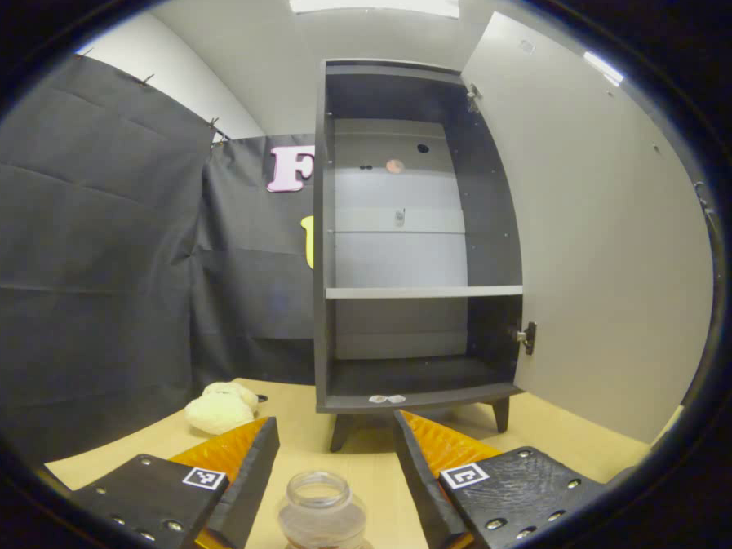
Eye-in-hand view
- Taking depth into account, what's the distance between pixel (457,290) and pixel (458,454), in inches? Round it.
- 11 inches.
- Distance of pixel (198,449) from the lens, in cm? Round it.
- 8 centimetres.
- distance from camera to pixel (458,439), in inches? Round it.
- 4 inches.
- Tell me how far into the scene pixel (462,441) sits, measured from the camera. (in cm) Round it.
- 9 centimetres.
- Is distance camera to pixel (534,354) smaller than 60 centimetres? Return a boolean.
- True
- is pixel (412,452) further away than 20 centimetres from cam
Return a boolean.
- False
